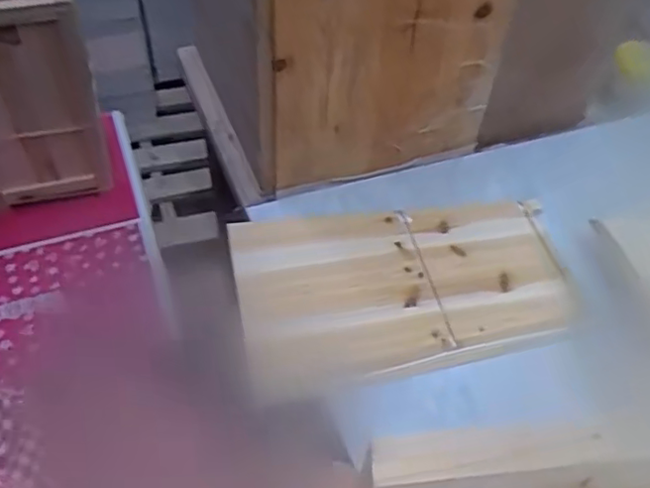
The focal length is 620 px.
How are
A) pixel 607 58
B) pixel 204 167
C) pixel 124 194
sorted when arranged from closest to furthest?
pixel 607 58, pixel 124 194, pixel 204 167

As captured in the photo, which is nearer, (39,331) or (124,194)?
(39,331)

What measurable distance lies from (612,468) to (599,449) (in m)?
0.019

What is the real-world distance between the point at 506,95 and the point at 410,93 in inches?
5.31

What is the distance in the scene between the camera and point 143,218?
112.8cm

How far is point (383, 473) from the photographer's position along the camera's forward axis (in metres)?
0.312

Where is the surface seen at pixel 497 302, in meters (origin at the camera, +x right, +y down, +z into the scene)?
(0.180, 0.060, 0.649)

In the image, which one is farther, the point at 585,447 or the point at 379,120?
the point at 379,120

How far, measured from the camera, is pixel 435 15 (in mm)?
667

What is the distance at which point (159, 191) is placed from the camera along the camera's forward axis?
1688 mm

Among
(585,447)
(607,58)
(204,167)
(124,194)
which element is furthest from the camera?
(204,167)

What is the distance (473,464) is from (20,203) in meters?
1.036

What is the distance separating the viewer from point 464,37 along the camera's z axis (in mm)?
707

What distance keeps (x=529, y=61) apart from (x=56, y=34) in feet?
2.162

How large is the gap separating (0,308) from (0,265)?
10.4cm

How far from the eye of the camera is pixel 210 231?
154.9cm

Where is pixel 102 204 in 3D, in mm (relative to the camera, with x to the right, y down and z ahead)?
(-409, -72, 1145)

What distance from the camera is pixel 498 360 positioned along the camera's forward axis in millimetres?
626

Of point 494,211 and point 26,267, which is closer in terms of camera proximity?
point 494,211

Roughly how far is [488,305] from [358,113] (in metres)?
0.274

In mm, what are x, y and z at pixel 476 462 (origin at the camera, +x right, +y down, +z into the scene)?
(78, 113, 323)

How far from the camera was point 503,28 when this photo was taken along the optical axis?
71.2cm

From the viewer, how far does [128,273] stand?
105.9 cm
